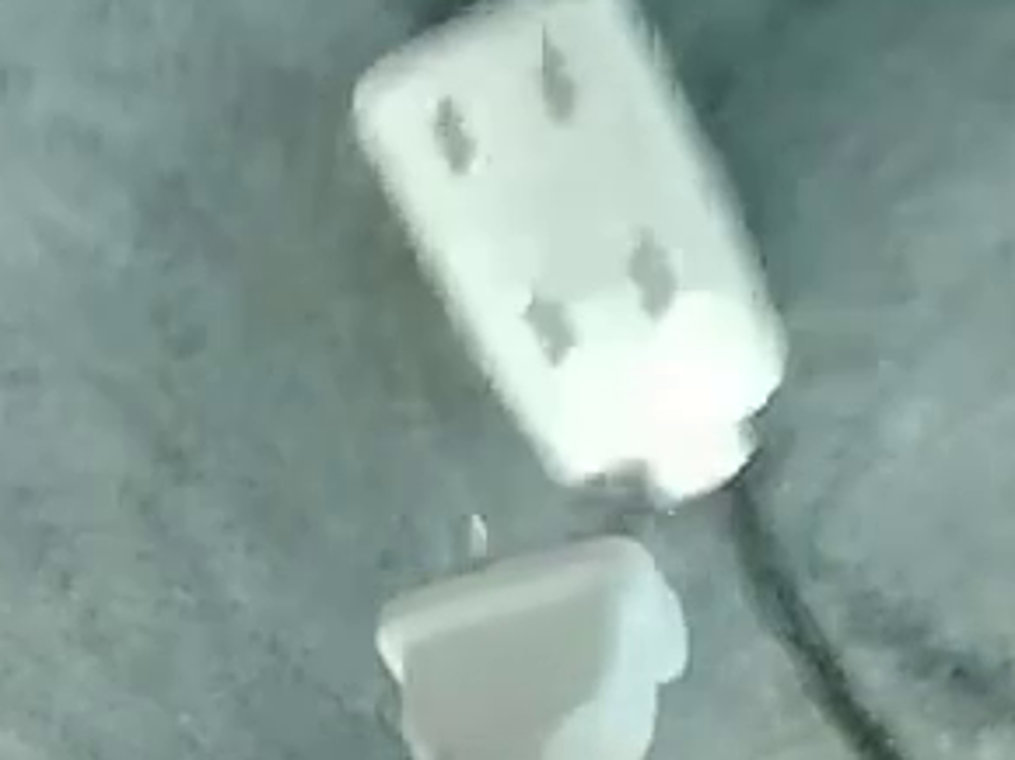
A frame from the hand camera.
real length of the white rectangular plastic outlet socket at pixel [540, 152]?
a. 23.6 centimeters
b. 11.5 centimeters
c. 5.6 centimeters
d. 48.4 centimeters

c.

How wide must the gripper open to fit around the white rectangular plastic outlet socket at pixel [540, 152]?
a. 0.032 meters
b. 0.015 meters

a.

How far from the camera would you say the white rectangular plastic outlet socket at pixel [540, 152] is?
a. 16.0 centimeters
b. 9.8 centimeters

a.

